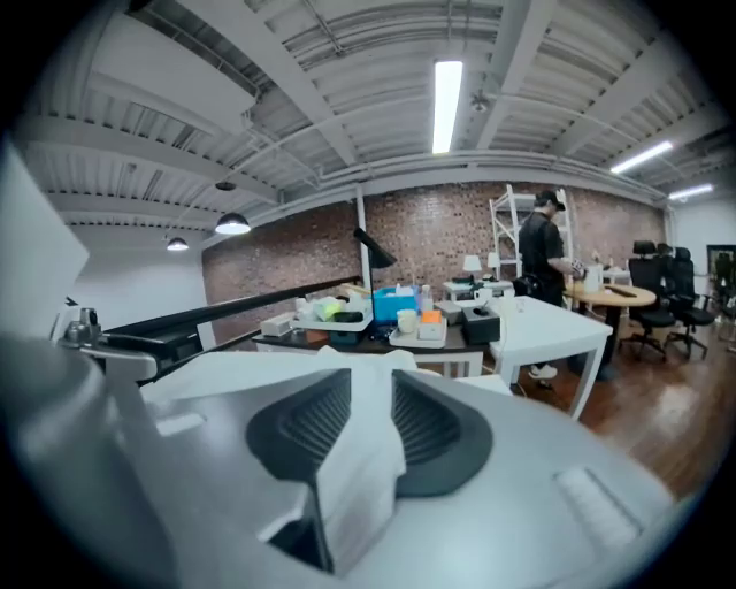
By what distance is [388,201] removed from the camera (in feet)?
8.960

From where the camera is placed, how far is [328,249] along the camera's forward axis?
3.104m

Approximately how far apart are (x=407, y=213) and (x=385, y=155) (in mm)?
1072

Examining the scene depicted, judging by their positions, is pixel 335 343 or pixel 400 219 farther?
pixel 400 219

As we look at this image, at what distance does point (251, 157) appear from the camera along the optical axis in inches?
75.71

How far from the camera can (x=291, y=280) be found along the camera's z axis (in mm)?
3375

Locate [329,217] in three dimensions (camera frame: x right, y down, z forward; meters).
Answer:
(-0.758, -1.288, 3.043)

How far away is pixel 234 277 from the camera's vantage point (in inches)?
153.18

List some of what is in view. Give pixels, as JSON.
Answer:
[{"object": "person", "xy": [541, 246]}]

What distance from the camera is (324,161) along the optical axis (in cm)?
246.6

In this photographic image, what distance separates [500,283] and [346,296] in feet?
6.201

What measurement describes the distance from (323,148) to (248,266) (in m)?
3.145

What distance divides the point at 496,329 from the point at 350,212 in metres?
2.935

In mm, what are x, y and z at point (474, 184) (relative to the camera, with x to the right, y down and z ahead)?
(1689, -1669, 2323)

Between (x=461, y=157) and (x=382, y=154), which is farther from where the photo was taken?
(x=382, y=154)

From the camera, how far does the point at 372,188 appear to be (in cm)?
273.8

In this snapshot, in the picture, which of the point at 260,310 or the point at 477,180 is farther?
the point at 260,310

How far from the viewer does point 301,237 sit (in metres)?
3.227
